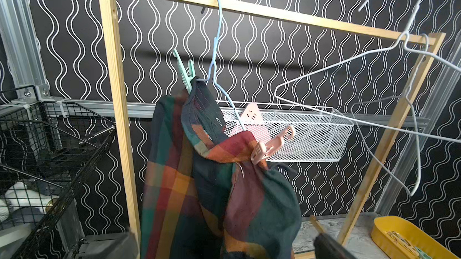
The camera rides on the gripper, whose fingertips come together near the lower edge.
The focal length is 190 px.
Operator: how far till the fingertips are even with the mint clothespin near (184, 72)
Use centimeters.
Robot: around 28 centimetres
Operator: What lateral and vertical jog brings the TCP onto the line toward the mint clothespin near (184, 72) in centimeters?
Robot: 7 centimetres to the left, then 4 centimetres up
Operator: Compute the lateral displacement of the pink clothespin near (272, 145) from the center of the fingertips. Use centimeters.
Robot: 5 centimetres to the right
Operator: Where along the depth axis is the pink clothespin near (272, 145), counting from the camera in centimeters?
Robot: around 22 centimetres
